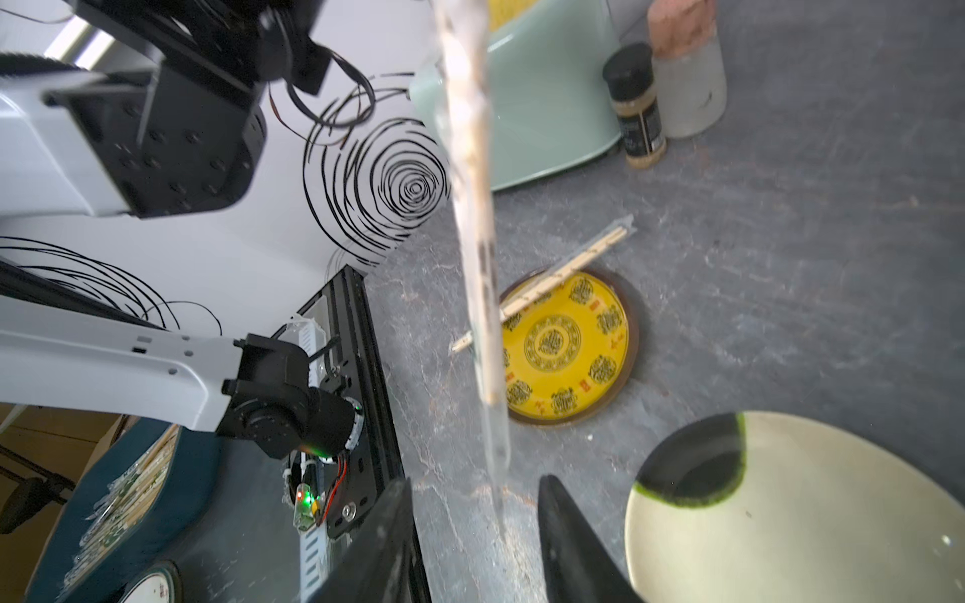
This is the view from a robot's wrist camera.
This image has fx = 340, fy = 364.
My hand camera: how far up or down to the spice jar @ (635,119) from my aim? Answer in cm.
8.8 up
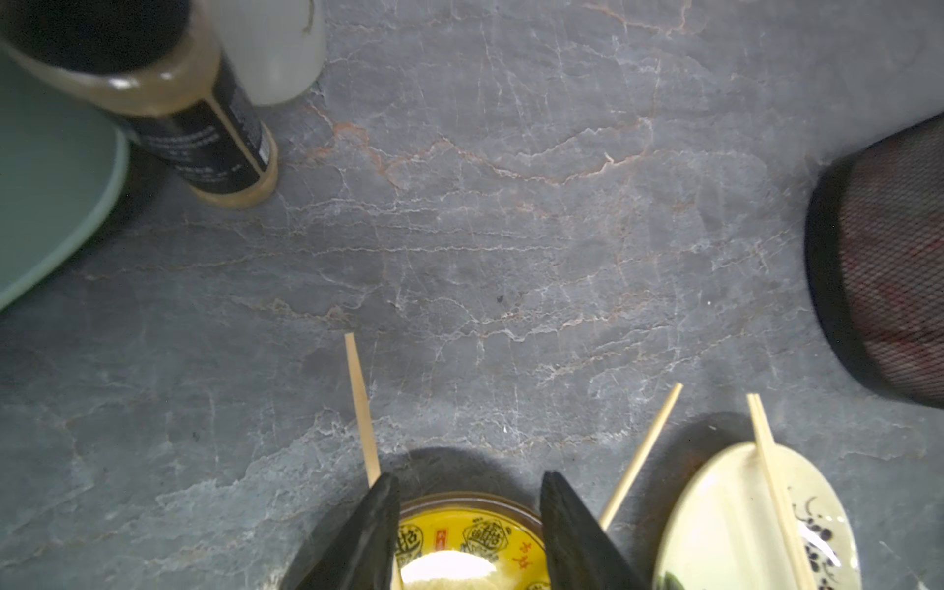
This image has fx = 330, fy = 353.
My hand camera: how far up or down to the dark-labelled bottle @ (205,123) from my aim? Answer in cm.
8.7 up
